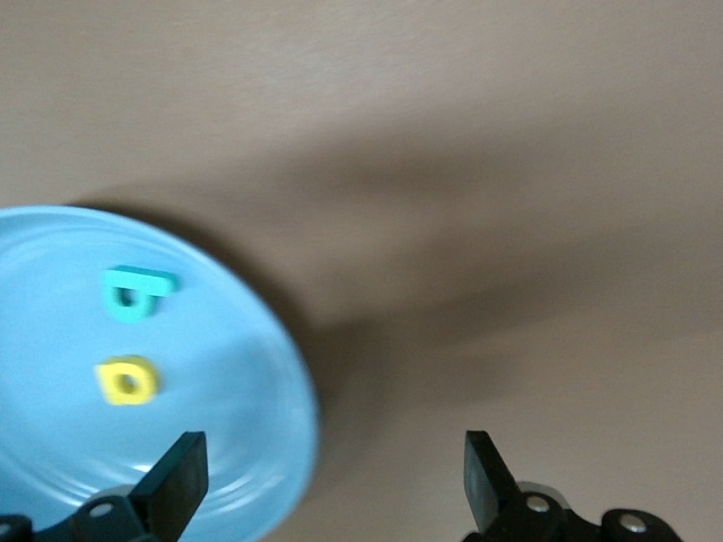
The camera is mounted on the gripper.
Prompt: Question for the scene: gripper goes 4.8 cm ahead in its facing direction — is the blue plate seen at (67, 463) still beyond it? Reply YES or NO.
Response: YES

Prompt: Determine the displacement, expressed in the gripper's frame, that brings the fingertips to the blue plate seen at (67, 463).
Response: It's 14.7 cm to the left, 4.3 cm down and 6.1 cm forward in the gripper's frame.

